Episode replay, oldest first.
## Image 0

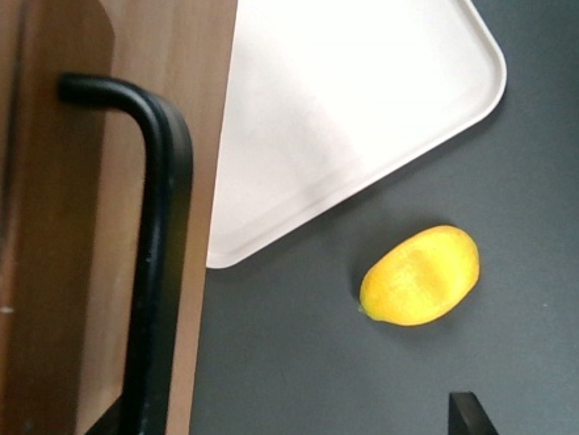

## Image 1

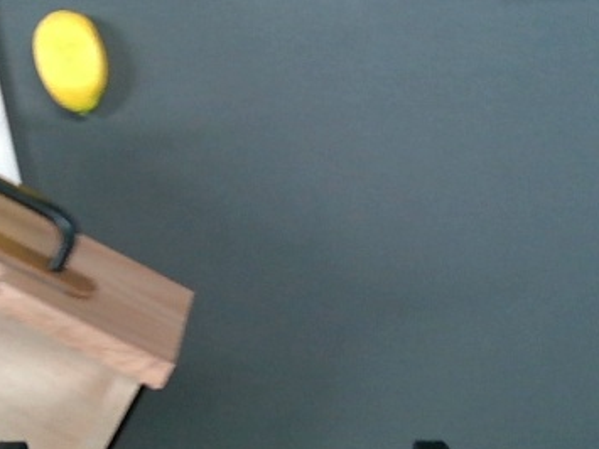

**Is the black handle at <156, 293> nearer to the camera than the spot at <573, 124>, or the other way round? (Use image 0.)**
The black handle at <156, 293>.

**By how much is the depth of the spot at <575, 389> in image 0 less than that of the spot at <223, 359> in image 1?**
309 mm.

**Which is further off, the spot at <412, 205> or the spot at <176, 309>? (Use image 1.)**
The spot at <412, 205>.

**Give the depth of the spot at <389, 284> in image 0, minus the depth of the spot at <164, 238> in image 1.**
-285 mm.

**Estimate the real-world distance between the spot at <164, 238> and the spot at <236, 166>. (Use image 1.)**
96 mm.

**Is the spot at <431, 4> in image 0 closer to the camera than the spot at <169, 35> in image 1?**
Yes.

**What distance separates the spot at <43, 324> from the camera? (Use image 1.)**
283 mm.

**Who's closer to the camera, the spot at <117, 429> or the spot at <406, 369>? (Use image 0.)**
The spot at <117, 429>.

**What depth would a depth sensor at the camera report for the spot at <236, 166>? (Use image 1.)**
597 mm.

